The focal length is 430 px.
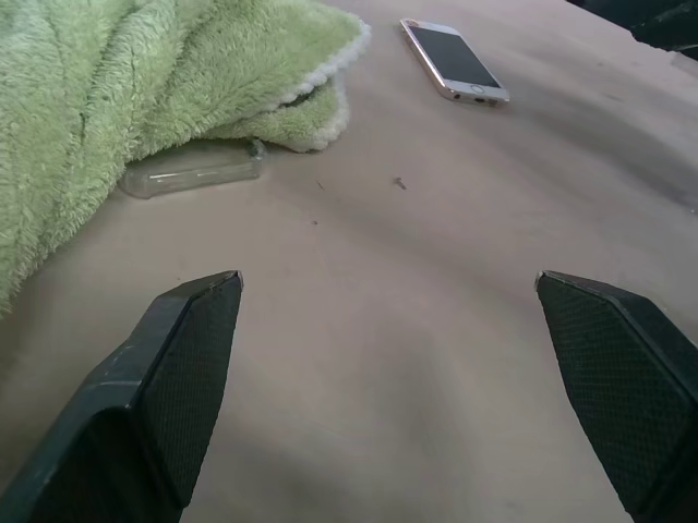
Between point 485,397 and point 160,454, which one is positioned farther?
point 485,397

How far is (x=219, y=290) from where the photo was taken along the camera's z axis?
87mm

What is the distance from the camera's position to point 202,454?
0.08 metres

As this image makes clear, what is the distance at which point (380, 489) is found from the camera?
11.0 cm

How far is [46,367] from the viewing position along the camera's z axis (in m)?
0.11

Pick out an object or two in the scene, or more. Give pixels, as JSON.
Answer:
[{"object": "clear plastic phone case", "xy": [191, 170]}]

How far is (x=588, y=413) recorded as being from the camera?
0.265 feet

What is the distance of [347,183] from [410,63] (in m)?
0.15

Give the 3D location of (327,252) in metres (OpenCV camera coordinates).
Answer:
(-0.008, -0.004, 0.161)

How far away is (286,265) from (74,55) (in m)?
0.09

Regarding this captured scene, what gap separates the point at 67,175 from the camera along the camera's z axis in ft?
0.39

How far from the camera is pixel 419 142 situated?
0.23 m

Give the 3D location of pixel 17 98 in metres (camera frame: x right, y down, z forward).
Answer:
(-0.077, -0.038, 0.098)

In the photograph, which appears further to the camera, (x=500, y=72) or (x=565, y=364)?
(x=500, y=72)

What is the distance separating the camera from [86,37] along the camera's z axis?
0.379ft

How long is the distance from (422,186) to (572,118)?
0.554 ft

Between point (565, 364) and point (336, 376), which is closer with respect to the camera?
point (565, 364)

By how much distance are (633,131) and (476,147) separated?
0.529 ft
